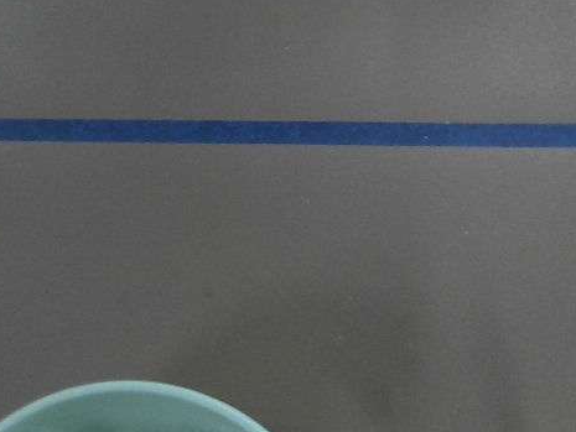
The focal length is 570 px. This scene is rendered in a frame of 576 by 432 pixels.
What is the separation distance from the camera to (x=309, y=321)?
0.221 metres

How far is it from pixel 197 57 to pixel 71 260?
0.099 meters

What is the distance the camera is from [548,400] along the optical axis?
20.7 cm

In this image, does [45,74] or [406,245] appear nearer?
[406,245]

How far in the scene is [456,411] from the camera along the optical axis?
0.210m

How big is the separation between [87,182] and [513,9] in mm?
189

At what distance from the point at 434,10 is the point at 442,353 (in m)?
0.140

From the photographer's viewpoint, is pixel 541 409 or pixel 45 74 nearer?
pixel 541 409

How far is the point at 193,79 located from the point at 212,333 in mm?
106

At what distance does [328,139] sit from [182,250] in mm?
74

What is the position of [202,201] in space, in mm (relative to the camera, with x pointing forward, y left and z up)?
(234, 35, 6)

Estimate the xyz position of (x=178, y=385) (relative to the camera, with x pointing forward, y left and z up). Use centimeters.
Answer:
(22.2, 4.3, -6.6)

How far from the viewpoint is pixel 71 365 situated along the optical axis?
22.7cm

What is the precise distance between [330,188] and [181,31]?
94 millimetres

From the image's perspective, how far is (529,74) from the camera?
0.756 ft

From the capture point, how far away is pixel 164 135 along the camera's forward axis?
241 mm

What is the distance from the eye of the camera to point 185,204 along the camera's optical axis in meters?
0.235

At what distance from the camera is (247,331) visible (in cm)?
22.3

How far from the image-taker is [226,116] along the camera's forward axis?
0.788 feet

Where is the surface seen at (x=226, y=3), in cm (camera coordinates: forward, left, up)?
(25.0, 2.6, 9.1)

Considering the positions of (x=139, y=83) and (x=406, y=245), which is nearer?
(x=406, y=245)
